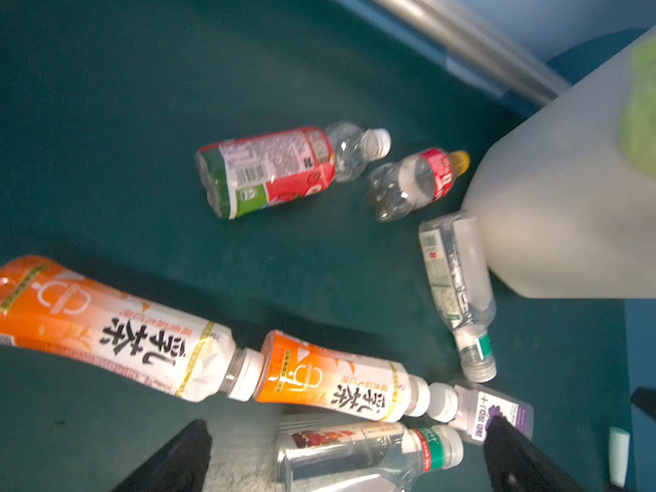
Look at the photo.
What depth would a depth sensor at the camera report for the bin wall seen at (577,213)? 0.253 m
Quick one: the spot at pixel (349,48) or the spot at pixel (450,226), which is farther out from the camera? the spot at pixel (349,48)
Estimate depth: the spot at pixel (413,204). 0.320 m
Straight-line distance, the bin wall seen at (577,213) to the spot at pixel (295,220)? 0.285 m
